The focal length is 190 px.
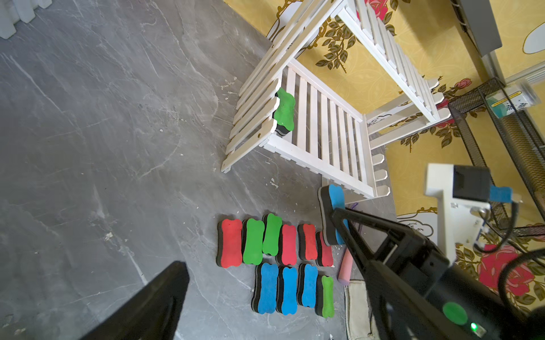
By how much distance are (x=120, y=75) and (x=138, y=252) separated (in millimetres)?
267

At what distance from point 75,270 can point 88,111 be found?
19.9 centimetres

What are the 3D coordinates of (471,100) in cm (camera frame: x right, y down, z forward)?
(71.7, -21.9, 68.5)

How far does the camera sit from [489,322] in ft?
0.49

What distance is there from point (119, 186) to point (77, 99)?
0.13 m

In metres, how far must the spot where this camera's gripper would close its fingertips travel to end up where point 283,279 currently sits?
0.30

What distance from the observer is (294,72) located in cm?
38.6

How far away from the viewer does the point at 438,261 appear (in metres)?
0.16

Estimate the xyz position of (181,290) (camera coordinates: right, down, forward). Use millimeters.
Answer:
(-47, 60, 97)

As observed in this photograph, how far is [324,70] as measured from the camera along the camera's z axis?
709 mm

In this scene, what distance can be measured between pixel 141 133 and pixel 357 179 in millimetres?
408

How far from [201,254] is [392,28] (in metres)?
0.75

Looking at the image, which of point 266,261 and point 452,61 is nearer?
point 266,261

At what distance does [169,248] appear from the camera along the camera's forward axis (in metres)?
0.28

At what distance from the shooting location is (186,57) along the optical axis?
399 millimetres

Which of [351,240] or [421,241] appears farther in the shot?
[351,240]

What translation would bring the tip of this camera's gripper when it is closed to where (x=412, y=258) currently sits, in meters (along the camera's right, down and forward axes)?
(0.124, 0.028, 0.075)

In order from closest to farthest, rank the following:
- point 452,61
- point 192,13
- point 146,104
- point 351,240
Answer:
point 351,240 → point 146,104 → point 192,13 → point 452,61

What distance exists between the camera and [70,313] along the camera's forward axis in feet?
0.69

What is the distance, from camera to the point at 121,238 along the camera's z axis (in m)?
0.25

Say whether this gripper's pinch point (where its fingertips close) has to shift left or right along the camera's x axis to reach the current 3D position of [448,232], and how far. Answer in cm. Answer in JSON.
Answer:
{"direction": "right", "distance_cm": 16.2}

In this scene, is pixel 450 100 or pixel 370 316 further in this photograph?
pixel 450 100

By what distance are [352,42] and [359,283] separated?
67.6 centimetres

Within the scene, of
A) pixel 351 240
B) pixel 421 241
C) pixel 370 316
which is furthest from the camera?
pixel 370 316

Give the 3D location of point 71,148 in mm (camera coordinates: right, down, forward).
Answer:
(-269, -21, 252)

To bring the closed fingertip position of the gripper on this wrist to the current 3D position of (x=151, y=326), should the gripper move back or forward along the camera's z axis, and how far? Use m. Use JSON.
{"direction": "back", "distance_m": 0.018}

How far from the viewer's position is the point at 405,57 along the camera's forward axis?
0.34m
